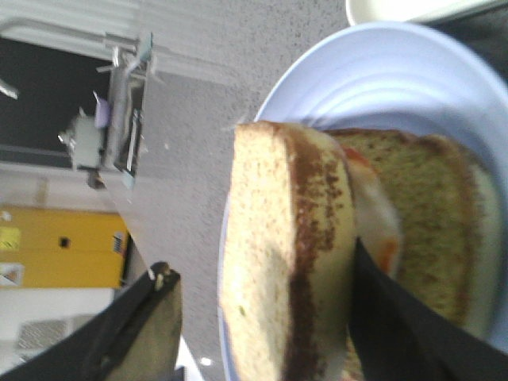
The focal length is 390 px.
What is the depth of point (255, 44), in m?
0.357
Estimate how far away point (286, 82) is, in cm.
22.9
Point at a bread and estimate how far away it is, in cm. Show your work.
Pixel: (436, 184)
Edges: (398, 131), (488, 323)
Apparent span = √((488 - 398)² + (323 - 131)²) = 212 px
Actual span ≈ 7.3 cm
Depth = focal length · actual span / apparent span = 390 · 7.3 / 212 = 13.4 cm
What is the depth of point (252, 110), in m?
0.344
